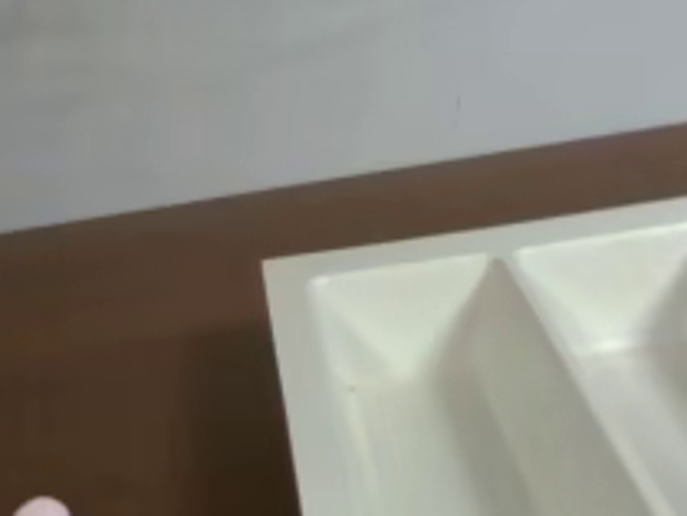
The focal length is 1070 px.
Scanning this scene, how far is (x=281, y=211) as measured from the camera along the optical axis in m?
0.595

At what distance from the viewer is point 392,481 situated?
0.391m

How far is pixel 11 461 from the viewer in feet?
1.341

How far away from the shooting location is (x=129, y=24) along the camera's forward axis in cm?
57.6

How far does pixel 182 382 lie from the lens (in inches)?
17.75

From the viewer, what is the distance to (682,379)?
1.399ft

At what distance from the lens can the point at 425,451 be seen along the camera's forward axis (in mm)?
405

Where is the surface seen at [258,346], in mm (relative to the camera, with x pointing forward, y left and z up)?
(473, 39, -40)

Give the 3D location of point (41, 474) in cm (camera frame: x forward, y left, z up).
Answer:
(40.1, 11.8, -8.5)

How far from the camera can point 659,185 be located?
1.899ft

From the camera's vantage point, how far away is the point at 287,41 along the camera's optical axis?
1.951ft

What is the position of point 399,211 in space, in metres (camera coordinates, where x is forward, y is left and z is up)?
(0.581, -0.027, 0.024)

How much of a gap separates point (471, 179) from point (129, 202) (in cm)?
19.3
